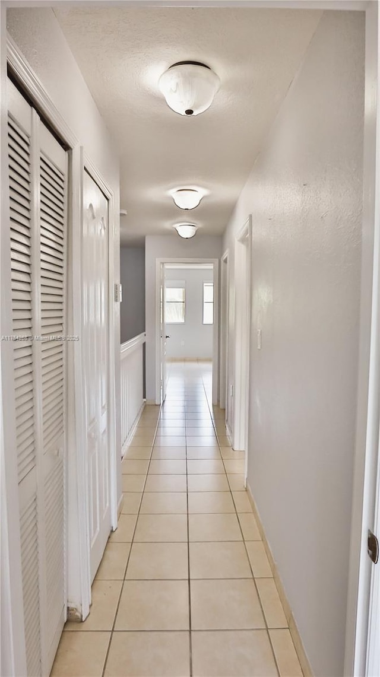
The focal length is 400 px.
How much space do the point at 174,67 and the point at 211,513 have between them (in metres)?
2.56

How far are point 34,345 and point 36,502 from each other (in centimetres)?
52

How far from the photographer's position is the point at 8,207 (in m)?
0.89

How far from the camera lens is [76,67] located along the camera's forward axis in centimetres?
169

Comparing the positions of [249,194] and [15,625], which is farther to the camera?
[249,194]

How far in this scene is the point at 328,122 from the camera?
4.38 ft

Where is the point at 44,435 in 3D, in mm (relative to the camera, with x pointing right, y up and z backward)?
(-518, -345, -1432)

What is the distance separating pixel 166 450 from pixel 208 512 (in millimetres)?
1230

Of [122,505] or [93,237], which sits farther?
[122,505]

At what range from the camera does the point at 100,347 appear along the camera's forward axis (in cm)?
219

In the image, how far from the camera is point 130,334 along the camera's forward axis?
7176 millimetres

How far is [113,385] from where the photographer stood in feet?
8.12

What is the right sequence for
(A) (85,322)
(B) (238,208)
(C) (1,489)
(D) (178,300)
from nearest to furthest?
(C) (1,489), (A) (85,322), (B) (238,208), (D) (178,300)

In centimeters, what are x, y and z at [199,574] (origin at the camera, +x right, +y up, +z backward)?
(5, -124, -211)

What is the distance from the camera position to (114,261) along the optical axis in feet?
8.51

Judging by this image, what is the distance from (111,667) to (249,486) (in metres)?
1.59

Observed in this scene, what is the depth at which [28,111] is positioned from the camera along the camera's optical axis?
1215 millimetres

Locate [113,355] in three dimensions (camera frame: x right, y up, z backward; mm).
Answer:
(-478, -107, -2496)

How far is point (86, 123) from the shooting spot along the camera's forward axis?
188cm

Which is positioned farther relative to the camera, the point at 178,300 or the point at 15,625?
the point at 178,300

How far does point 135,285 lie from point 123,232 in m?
1.63

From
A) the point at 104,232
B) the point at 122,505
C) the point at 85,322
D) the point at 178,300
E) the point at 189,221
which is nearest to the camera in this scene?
the point at 85,322

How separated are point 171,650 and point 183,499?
130cm
